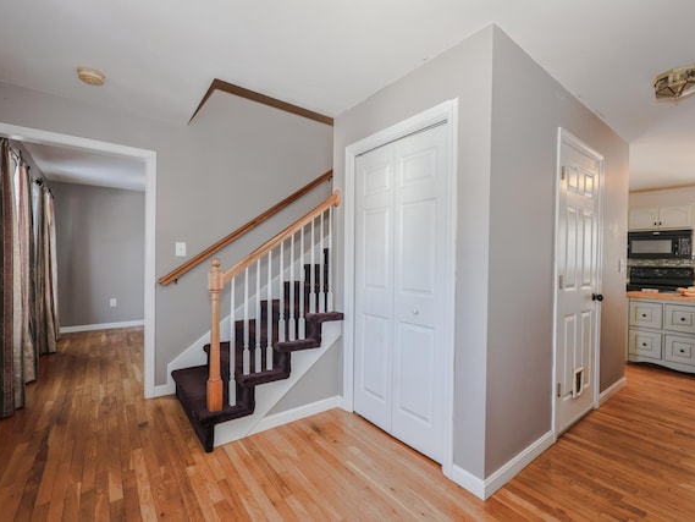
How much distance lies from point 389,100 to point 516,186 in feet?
3.32

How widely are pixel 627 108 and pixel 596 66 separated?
0.76 meters

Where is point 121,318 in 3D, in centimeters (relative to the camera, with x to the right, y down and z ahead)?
(-370, 94, 583)

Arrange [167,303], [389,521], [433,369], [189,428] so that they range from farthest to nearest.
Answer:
[167,303] > [189,428] > [433,369] > [389,521]

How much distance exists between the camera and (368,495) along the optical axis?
1695 millimetres

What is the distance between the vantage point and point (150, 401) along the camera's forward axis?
2.86 meters

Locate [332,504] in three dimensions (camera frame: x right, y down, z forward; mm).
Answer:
(-65, 1167, 1644)

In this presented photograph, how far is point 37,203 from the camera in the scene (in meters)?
4.07

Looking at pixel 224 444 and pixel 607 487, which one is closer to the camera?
pixel 607 487

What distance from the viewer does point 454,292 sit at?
5.84 feet

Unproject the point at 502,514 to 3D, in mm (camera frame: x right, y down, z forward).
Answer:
(723, 1172, 1544)

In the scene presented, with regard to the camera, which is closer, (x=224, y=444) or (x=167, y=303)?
(x=224, y=444)

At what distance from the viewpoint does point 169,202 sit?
303cm

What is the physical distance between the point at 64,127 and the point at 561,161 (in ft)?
11.4

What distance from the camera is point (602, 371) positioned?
272 centimetres

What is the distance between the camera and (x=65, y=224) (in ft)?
17.7

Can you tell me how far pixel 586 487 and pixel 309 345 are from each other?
1.78 meters

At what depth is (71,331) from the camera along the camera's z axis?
17.7 ft

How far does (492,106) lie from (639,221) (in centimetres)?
470

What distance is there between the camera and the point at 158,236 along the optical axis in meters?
2.99

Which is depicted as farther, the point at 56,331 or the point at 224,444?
the point at 56,331

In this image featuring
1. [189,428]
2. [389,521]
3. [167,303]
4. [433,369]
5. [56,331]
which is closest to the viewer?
[389,521]

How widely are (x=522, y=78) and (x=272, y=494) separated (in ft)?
8.30
